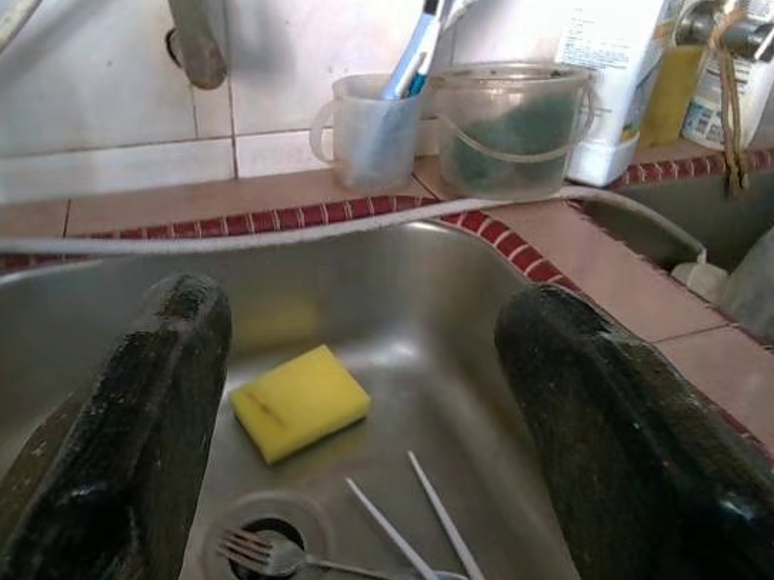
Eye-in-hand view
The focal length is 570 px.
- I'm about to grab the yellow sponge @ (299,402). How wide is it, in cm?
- It measures about 9.6 cm.
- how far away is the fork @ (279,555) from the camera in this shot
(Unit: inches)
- Depth: 15.1 in.
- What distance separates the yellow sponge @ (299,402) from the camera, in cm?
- Somewhere near 45.4 cm.
